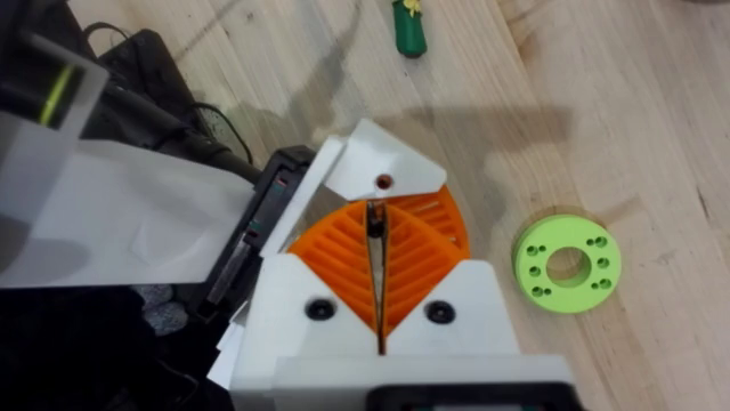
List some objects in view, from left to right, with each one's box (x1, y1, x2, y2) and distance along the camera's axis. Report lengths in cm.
- dark green object: [392, 0, 428, 58]; 33.8 cm
- lime green plastic ring: [513, 215, 622, 313]; 36.4 cm

